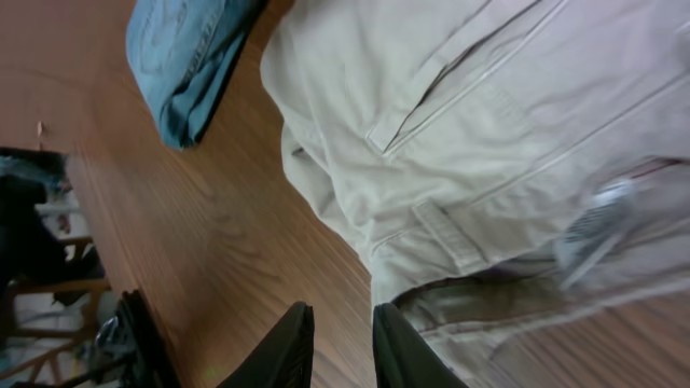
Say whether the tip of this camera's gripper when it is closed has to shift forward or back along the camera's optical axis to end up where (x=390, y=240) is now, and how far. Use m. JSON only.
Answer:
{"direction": "forward", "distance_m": 0.134}

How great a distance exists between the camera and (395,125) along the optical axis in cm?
23.0

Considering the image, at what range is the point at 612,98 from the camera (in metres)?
0.177

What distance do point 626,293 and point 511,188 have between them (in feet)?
0.250

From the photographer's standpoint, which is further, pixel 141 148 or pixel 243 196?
pixel 141 148

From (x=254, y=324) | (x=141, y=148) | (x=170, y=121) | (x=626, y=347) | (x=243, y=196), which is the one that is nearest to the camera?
(x=626, y=347)

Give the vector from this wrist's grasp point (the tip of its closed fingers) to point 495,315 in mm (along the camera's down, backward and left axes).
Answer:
(38, -111, -91)

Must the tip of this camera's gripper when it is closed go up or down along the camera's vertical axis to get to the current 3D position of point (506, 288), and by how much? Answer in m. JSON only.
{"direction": "down", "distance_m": 0.023}

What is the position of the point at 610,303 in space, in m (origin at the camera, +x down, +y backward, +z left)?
(0.058, -0.180, -0.140)

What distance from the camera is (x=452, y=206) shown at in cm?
21.4

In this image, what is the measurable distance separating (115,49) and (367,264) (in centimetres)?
62.5

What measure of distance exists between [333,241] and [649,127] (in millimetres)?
210

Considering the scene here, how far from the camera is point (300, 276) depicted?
0.306 metres

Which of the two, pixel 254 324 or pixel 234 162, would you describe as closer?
pixel 254 324

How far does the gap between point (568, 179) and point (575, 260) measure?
45 mm

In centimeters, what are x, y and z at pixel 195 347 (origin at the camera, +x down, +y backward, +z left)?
(17.3, -38.7, 16.3)

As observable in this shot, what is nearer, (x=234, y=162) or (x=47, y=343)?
(x=234, y=162)

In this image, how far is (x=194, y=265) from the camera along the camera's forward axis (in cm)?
40.4

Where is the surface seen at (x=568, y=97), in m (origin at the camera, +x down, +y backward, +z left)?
(-0.051, -0.184, -0.121)

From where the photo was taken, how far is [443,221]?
0.215 m

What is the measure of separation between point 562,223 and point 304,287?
7.88 inches

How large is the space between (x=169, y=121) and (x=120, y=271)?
267 millimetres

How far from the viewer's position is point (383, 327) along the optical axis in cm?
8.0

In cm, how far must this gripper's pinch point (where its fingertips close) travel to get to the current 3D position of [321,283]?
20.1

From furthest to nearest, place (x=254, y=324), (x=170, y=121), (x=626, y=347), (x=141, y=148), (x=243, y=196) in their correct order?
(x=141, y=148) → (x=170, y=121) → (x=243, y=196) → (x=254, y=324) → (x=626, y=347)

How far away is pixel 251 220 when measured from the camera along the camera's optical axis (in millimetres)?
351

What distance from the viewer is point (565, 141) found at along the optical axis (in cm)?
18.5
